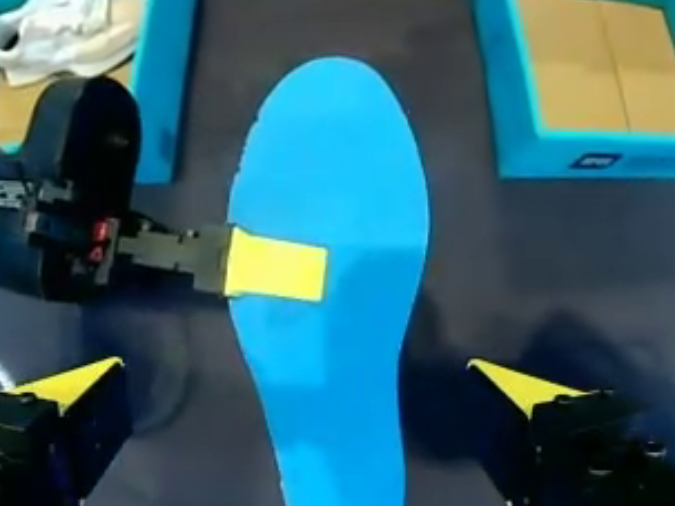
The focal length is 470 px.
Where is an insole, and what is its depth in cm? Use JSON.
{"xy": [333, 168], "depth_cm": 20.5}
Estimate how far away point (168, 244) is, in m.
0.183
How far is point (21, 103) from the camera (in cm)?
64.1
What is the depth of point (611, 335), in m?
0.476
